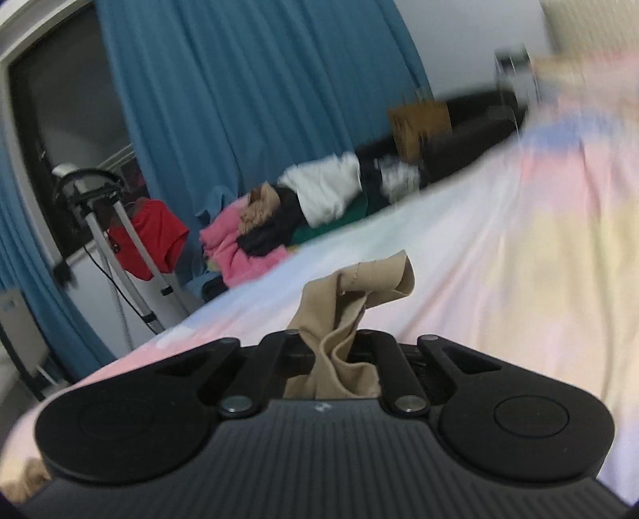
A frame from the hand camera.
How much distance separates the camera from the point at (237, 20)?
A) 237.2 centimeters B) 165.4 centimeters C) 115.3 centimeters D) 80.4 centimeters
C

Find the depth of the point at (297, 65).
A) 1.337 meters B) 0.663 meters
A

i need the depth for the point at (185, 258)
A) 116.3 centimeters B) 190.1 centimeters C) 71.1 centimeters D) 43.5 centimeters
A

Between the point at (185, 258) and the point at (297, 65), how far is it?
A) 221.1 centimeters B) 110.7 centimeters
B

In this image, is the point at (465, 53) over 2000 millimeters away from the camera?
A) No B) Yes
A

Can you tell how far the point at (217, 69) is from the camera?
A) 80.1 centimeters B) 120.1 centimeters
B

